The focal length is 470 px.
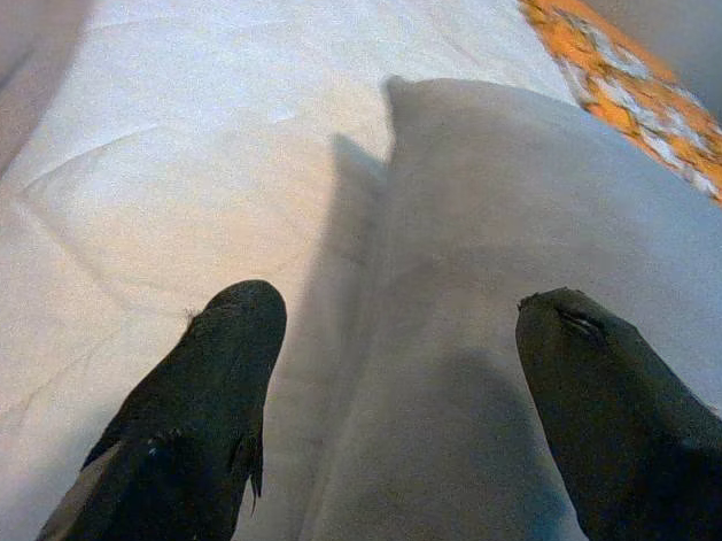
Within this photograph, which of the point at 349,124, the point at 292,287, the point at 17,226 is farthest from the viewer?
the point at 349,124

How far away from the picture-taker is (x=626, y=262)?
150mm

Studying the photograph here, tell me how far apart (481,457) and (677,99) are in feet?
4.205

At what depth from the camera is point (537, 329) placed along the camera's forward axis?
0.316 feet

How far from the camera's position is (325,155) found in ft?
1.079

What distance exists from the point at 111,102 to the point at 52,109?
3.2 cm

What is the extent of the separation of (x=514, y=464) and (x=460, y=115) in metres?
0.192

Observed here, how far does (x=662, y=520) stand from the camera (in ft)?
0.205

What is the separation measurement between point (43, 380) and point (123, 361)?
28mm

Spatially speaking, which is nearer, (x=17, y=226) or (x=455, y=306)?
(x=455, y=306)

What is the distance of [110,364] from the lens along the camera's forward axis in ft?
0.627

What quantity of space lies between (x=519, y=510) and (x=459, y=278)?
0.077 m

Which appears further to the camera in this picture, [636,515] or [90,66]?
[90,66]

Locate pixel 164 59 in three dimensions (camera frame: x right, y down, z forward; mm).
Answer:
(-126, -135, 301)

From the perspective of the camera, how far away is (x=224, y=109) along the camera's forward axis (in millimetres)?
304

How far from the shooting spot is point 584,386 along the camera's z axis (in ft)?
0.256

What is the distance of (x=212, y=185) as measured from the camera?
10.44 inches

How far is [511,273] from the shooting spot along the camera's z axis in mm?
149

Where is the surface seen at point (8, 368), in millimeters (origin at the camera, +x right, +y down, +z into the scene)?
(-131, 36, 175)

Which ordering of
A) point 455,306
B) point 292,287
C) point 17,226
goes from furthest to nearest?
point 292,287, point 17,226, point 455,306

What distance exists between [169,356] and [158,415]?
0.016 m

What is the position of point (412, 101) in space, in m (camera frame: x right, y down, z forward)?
(0.031, -0.100, 0.281)

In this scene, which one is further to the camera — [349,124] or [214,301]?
[349,124]
